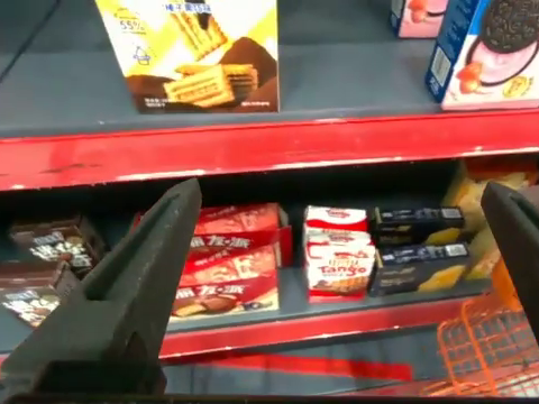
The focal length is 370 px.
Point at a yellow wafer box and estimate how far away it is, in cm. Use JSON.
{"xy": [193, 45], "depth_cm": 26.2}
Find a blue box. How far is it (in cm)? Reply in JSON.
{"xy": [495, 62], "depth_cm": 29.4}
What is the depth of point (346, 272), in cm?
61.9
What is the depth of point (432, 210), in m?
0.709
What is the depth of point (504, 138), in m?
0.347
